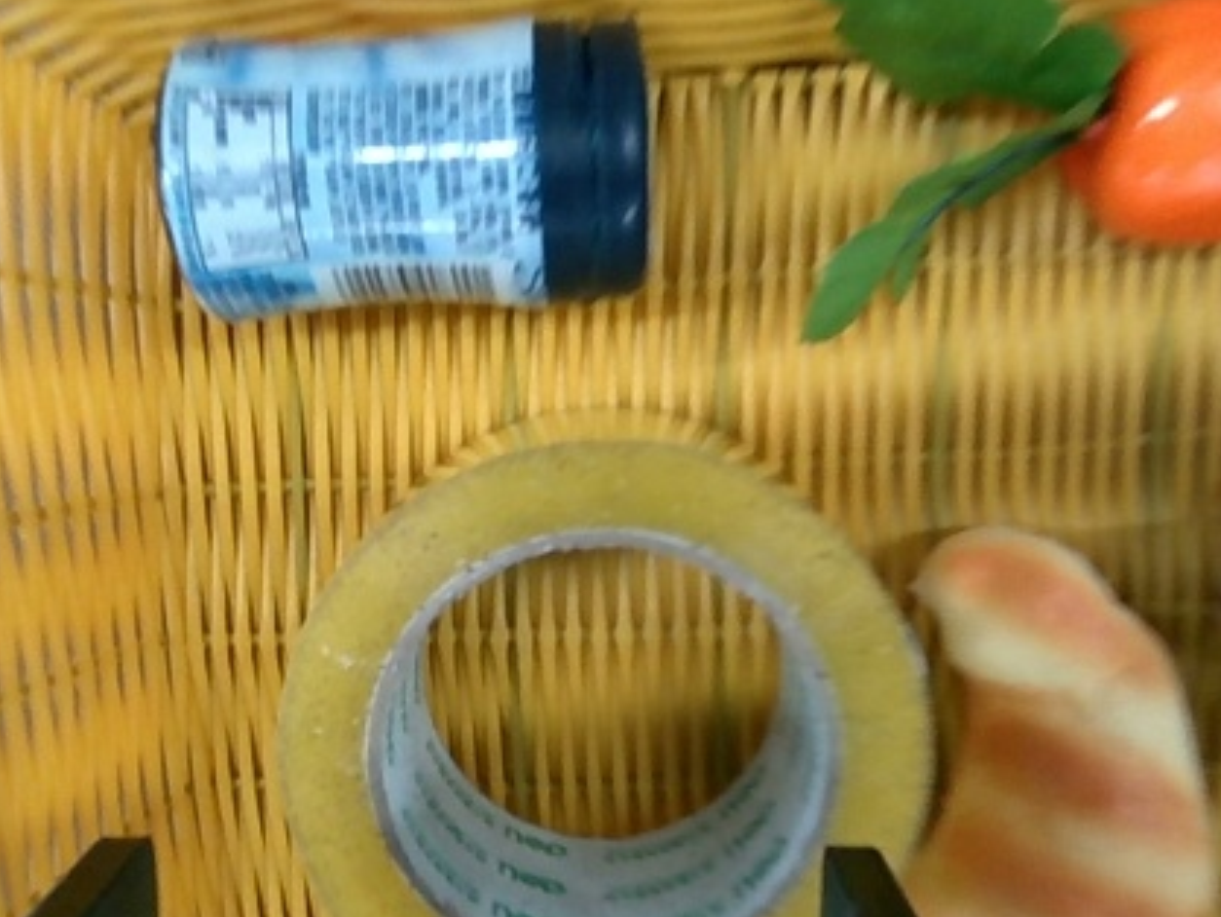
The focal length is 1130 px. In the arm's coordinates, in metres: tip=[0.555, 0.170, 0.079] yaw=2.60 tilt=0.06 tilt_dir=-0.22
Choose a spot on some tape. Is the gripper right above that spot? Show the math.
Tape: at (606, 743)
Going straight down, the gripper lands at: (541, 685)
Offset right in the image ≈ 0.013 m
Offset up in the image ≈ -0.014 m
Image right, in the arm's axes = (cos(yaw), sin(yaw)) = (cos(2.60), sin(2.60)) = (-0.857, 0.516)
Image up, in the arm's axes = (-sin(yaw), cos(yaw)) = (-0.516, -0.857)
Move = offset right · image right + offset up · image up = 0.013 · (-0.857, 0.516) + (-0.014) · (-0.516, -0.857) = (-0.004, 0.019) m
Target = tip + move = (0.555, 0.170) + (-0.004, 0.019) = (0.551, 0.189) m
Distance to move = √((-0.004)² + 0.019²) = 0.019 m
Lined up (within 0.02 m)? 0.019 < 0.02, so yes
